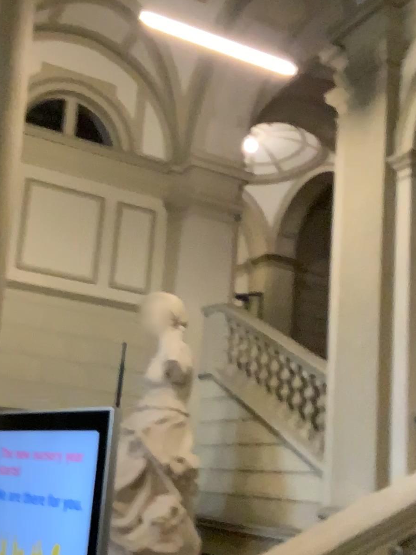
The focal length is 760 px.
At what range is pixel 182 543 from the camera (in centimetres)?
261

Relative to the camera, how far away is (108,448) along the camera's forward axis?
2128 mm

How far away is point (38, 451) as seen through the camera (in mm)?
2353

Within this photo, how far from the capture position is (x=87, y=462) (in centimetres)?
216

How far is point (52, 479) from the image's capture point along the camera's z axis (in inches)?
89.5

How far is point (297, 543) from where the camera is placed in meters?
2.58
